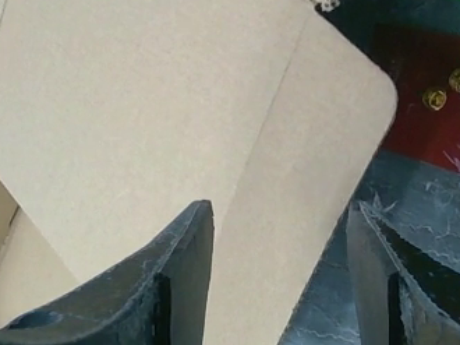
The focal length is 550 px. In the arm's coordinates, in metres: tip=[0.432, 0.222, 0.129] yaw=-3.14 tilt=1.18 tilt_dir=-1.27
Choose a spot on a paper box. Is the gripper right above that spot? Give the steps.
Paper box: pixel (135, 62)
Spot straight below the gripper: (328, 219)
Error right in the picture ≈ -0.098 m
Error up in the picture ≈ 0.074 m
Picture right, in the arm's axes = (cos(yaw), sin(yaw)) = (cos(-3.14), sin(-3.14)) = (-1.000, -0.002)
Picture up, in the arm's axes = (-sin(yaw), cos(yaw)) = (0.002, -1.000)
Move = error right · picture right + error up · picture up = -0.098 · (-1.000, -0.002) + 0.074 · (0.002, -1.000) = (0.098, -0.074) m
New position = tip + move = (0.432, 0.222) + (0.098, -0.074) = (0.530, 0.148) m
Distance to move = √(0.098² + (-0.074)²) = 0.123 m
Lined up (within 0.02 m)? 0.123 ≥ 0.02, so no
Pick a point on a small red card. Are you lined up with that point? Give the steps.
Small red card: pixel (448, 136)
Spot straight below the gripper: (328, 219)
Error right in the picture ≈ 0.012 m
Error up in the picture ≈ 0.040 m
Picture right, in the arm's axes = (cos(yaw), sin(yaw)) = (cos(-3.14), sin(-3.14)) = (-1.000, -0.002)
Picture up, in the arm's axes = (-sin(yaw), cos(yaw)) = (0.002, -1.000)
Move = error right · picture right + error up · picture up = 0.012 · (-1.000, -0.002) + 0.040 · (0.002, -1.000) = (-0.012, -0.040) m
New position = tip + move = (0.432, 0.222) + (-0.012, -0.040) = (0.420, 0.182) m
Distance to move = √((-0.012)² + (-0.040)²) = 0.042 m
Lined up (within 0.02 m)? 0.042 ≥ 0.02, so no
